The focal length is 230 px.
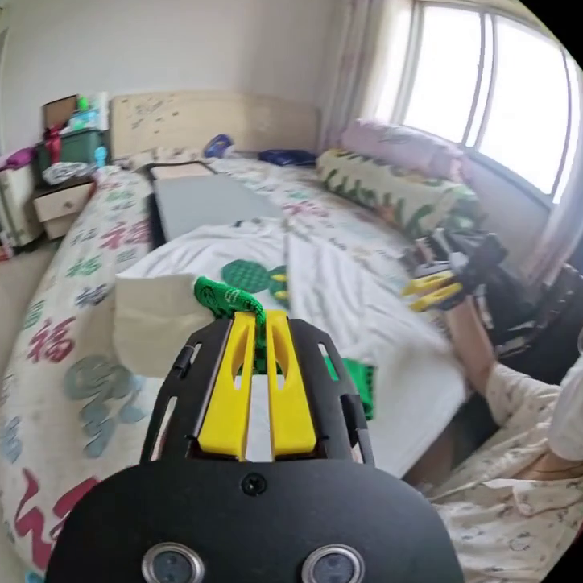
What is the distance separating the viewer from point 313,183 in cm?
202.8

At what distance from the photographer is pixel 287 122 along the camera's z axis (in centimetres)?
271.7

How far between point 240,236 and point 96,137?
2.315 meters

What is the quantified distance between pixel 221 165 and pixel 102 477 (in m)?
2.483

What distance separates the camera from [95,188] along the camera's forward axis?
1.416 metres

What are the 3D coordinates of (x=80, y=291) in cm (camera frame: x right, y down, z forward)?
(-69.3, -1.2, 53.8)

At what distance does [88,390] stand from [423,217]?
1.731m

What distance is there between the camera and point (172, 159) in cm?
194.3

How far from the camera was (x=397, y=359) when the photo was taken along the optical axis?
0.590 meters

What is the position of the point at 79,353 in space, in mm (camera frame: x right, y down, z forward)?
(-528, 148, 390)

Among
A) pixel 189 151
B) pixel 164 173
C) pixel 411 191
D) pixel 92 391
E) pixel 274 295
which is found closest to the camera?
pixel 92 391

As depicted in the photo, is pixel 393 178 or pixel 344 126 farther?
pixel 344 126

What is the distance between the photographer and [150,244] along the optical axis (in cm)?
78.9

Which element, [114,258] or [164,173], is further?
[164,173]

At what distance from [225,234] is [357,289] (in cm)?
56.0

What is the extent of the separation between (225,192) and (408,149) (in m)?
1.373

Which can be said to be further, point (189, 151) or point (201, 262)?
point (189, 151)

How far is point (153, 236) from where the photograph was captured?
0.834m

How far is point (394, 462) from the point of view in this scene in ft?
1.218

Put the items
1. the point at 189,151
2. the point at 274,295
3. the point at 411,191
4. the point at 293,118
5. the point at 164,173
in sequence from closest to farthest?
the point at 274,295
the point at 411,191
the point at 164,173
the point at 189,151
the point at 293,118

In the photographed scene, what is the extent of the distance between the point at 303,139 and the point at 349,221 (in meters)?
2.414

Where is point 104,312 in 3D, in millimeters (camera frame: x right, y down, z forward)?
(-535, 51, 505)

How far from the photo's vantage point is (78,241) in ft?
2.467
